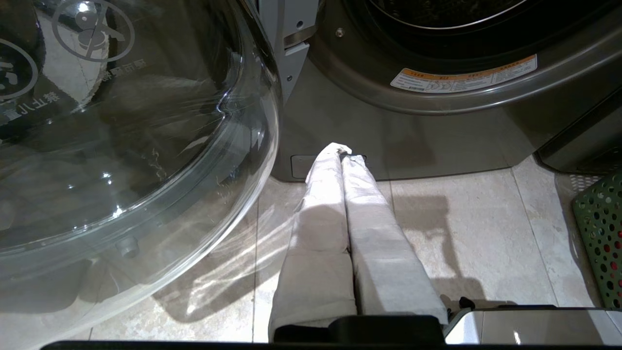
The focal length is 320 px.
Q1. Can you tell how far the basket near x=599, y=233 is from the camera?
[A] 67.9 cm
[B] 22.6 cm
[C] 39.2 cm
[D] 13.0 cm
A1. [A]

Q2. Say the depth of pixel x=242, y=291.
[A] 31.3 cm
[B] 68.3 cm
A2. [B]

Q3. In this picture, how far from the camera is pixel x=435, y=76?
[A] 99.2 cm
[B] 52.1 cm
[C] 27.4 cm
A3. [B]

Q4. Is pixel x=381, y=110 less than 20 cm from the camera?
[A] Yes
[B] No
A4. [B]

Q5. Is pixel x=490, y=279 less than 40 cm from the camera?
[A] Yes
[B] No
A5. [B]

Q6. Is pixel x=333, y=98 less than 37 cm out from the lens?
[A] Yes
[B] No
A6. [B]

